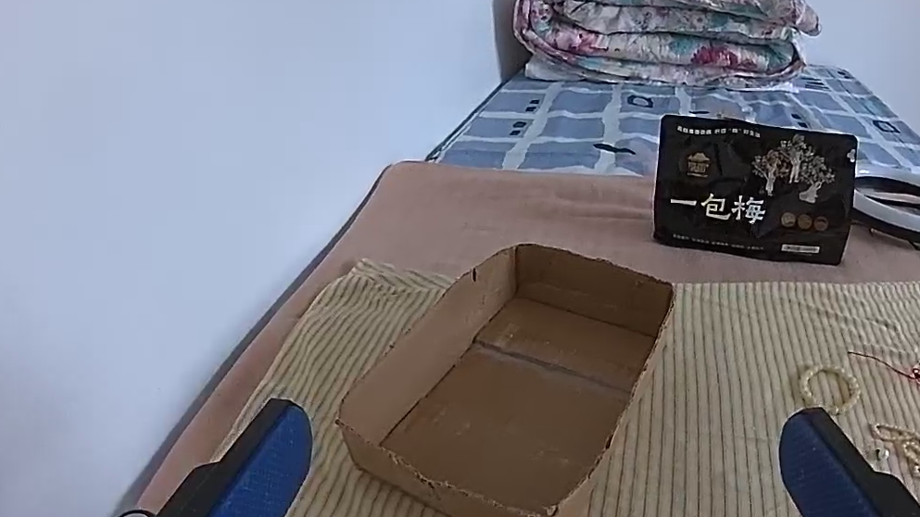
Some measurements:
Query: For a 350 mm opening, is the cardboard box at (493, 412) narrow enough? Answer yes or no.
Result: Yes
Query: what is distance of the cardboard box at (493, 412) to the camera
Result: Approximately 43.9 cm.
